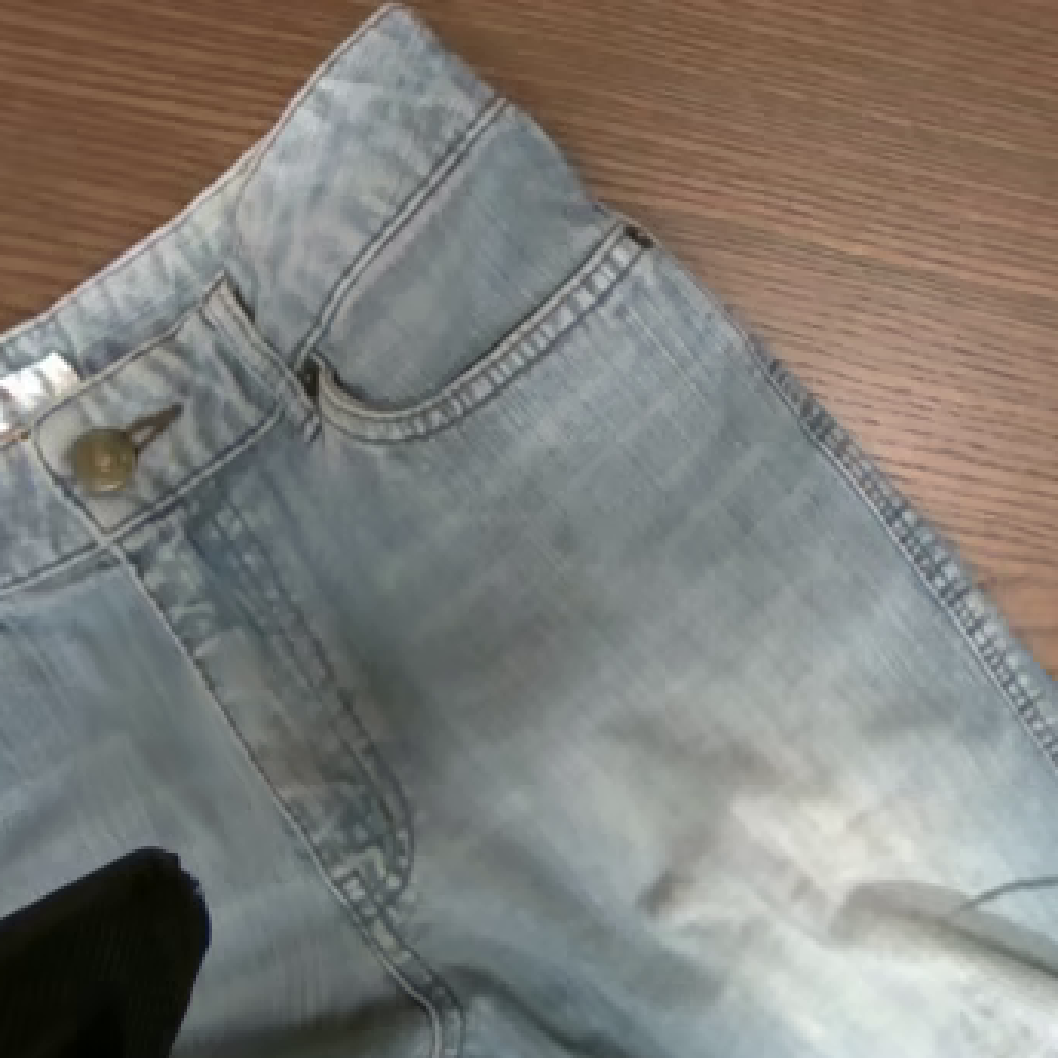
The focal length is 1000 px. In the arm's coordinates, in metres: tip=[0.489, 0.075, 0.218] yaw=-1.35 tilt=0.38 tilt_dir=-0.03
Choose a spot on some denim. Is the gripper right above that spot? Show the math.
Denim: pixel (504, 645)
Where the gripper would land: (597, 598)
Gap right in the image ≈ -0.029 m
Gap up in the image ≈ -0.016 m
Image right, in the arm's axes = (cos(yaw), sin(yaw)) = (cos(-1.35), sin(-1.35)) = (0.219, -0.976)
Image up, in the arm's axes = (-sin(yaw), cos(yaw)) = (0.976, 0.219)
Move = gap right · image right + gap up · image up = -0.029 · (0.219, -0.976) + (-0.016) · (0.976, 0.219) = (-0.022, 0.025) m
Target = tip + move = (0.489, 0.075) + (-0.022, 0.025) = (0.467, 0.100) m
Length of the move = √((-0.022)² + 0.025²) = 0.033 m
Lined up (within 0.02 m)? 0.033 ≥ 0.02, so no
